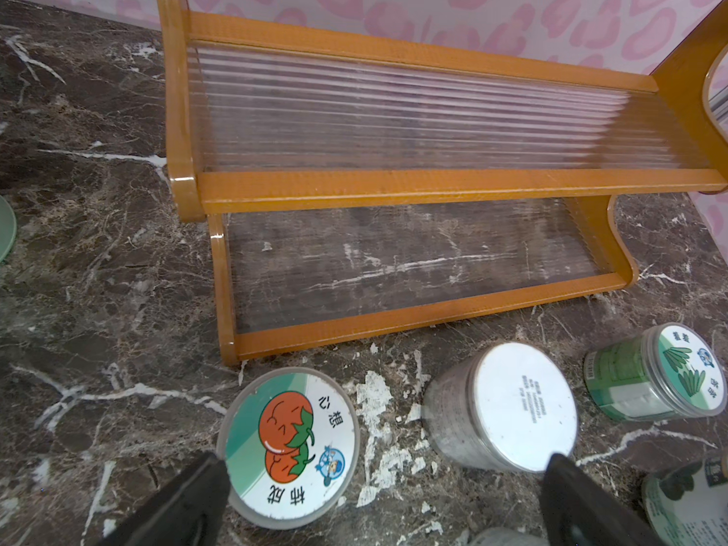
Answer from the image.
1. Longest side of the white-lidded container located at 498,408 — how long? Report lengths in centimeters. A rough figure will do. Format: JSON
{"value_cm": 12}
2. Depth to the white-lidded container located at 498,408, please. Report lengths in centimeters. A rough figure will do. Format: JSON
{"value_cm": 23}
